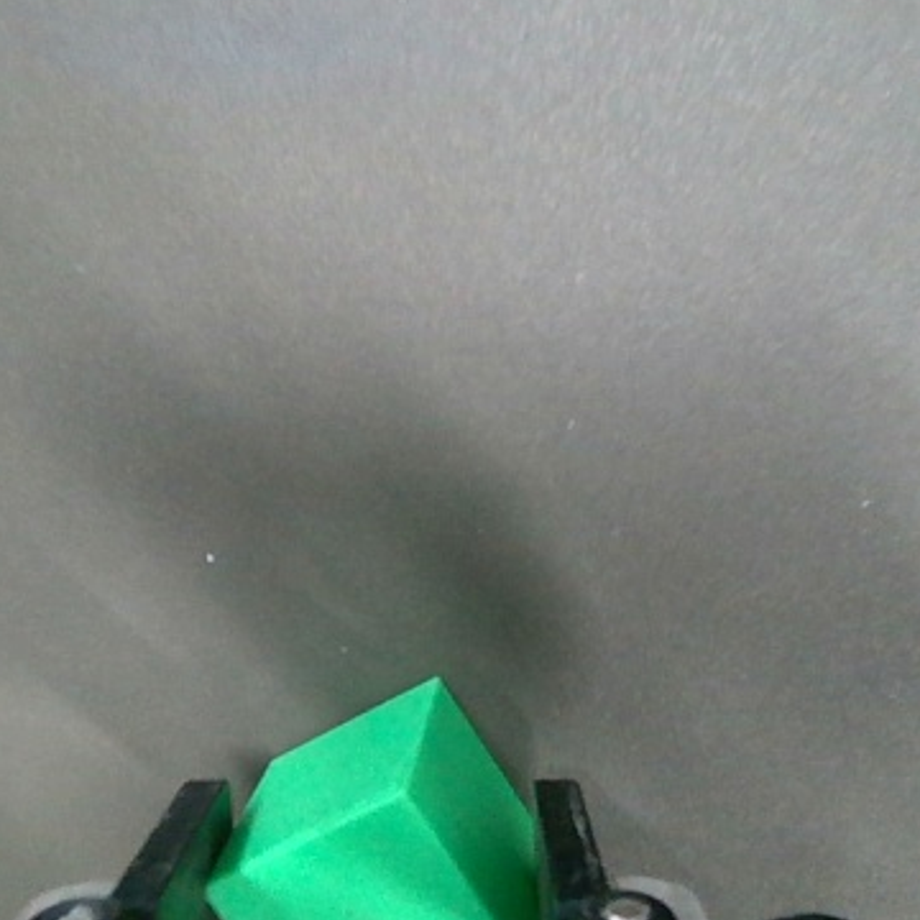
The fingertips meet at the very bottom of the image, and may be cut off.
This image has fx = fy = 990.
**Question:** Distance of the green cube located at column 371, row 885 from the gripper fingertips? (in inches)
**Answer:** 1.3

